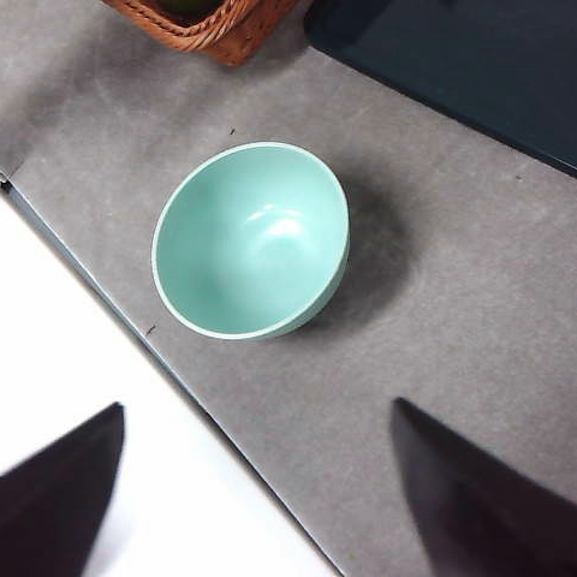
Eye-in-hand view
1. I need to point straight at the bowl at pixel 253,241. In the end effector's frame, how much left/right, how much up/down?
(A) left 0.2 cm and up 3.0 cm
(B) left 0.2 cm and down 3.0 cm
(B) left 0.2 cm and down 3.0 cm
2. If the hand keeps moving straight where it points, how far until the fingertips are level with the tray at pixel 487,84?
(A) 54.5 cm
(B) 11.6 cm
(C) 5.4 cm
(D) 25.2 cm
(D) 25.2 cm
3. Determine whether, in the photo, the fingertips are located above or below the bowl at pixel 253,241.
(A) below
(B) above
(A) below
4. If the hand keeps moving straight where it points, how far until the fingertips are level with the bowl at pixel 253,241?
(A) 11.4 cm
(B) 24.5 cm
(B) 24.5 cm
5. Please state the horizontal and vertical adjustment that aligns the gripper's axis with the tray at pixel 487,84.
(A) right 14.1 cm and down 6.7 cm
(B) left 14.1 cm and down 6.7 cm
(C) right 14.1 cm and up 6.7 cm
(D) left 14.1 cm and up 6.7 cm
(C) right 14.1 cm and up 6.7 cm
